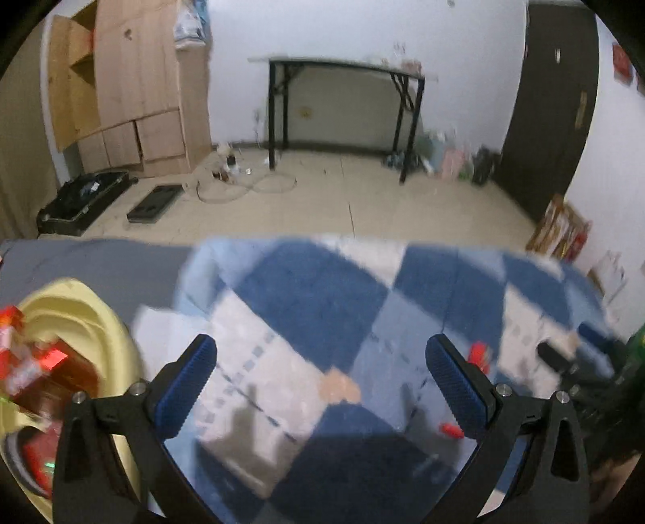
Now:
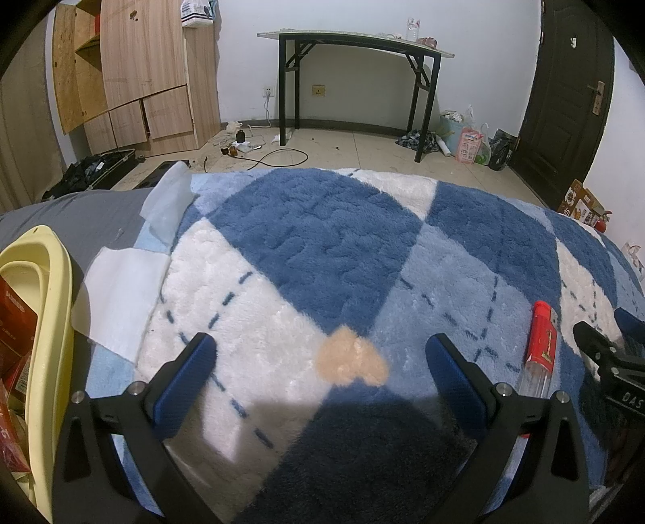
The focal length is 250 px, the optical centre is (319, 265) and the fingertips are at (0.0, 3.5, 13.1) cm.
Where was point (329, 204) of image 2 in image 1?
[322, 278]
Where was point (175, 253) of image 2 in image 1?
[212, 318]
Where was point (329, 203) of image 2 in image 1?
[322, 278]
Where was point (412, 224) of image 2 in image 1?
[381, 292]
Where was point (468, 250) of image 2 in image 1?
[423, 307]
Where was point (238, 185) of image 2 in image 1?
[254, 261]
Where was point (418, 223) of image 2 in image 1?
[386, 291]
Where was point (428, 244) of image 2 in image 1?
[392, 306]
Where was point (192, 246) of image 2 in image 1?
[225, 313]
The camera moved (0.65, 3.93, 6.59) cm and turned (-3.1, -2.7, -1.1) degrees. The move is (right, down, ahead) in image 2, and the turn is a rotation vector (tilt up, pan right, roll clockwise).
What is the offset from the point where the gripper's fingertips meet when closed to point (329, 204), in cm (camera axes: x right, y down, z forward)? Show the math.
Match in image 1: (322, 278)
Lens distortion: small
With the camera's turn undone = (322, 278) rotated by (3.1, 2.7, 1.1) degrees = (334, 265)
Disparity in y = 265 − 204 = 61 px
Pixels from centre = 265 − 265 = 0 px
Depth = (focal length × move down − pixels from centre × move ahead) ÷ disparity = (250 × 3.93 − 0 × 6.59) ÷ 61 = (982.5 − 0) ÷ 61 = 982.5 ÷ 61 = 16.1 cm
Right of the camera = (x − centre x) × depth ÷ focal length = (329 − 319) × 16.1 ÷ 250 = 0.6 cm
Down from the camera = (y − centre y) × depth ÷ focal length = (204 − 265) × 16.1 ÷ 250 = -3.9 cm
Offset = (right, down, depth) − fingertips = (0.6, -3.9, 16.1) − (0.0, 3.5, 13.1) = (0.6, -7.4, 3.0) cm
Is that point where the fingertips would close? no
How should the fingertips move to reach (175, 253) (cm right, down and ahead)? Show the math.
Match in image 1: (212, 318)
Lens distortion: too large to triangulate
Estimated depth ≈ 13.7 cm
Right of the camera ≈ -9.0 cm
Down from the camera ≈ -0.7 cm
Offset = (right, down, depth) − fingertips = (-9.0, -0.7, 13.7) − (0.0, 3.5, 13.1) = (-9.0, -4.2, 0.6) cm
Is that point where the fingertips would close? no
